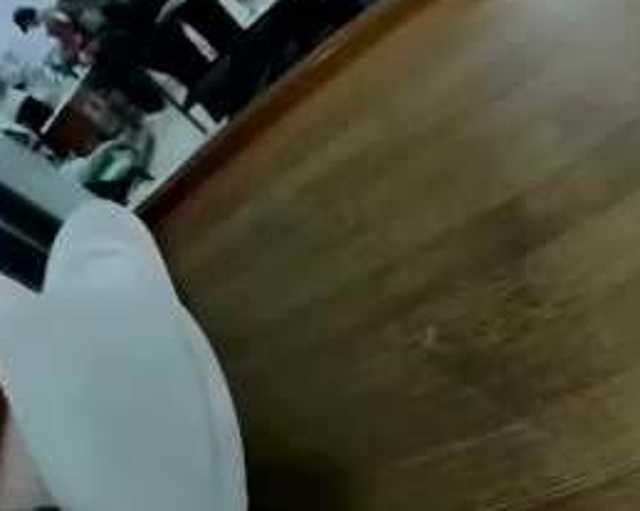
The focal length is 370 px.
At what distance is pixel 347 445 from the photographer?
10.9 centimetres

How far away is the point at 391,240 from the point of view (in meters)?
0.14

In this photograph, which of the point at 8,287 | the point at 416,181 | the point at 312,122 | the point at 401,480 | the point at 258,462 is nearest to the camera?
the point at 401,480

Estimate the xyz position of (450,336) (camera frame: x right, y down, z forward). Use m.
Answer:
(0.038, 0.022, 0.114)

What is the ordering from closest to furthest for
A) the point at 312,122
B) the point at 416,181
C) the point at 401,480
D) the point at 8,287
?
the point at 401,480
the point at 416,181
the point at 312,122
the point at 8,287

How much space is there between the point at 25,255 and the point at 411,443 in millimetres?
960

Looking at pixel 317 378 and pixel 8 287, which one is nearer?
pixel 317 378

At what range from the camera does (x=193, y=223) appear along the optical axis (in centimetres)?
21.1

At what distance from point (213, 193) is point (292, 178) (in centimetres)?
5.5

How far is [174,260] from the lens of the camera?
0.667 feet

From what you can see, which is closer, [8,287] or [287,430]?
[287,430]

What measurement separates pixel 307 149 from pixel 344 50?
0.06 m

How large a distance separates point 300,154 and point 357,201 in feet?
0.16

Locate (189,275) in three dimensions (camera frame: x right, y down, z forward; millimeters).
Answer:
(-67, 9, 191)

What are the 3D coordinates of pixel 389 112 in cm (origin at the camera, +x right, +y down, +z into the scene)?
(3.2, -6.2, 17.5)

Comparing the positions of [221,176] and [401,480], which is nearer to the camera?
[401,480]

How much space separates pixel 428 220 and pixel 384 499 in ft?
0.29

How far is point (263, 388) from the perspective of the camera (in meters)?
0.13

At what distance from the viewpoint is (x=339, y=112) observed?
7.59 inches

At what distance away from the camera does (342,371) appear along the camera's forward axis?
12.3cm

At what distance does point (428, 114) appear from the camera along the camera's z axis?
163 mm

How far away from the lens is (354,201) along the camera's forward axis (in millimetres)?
160
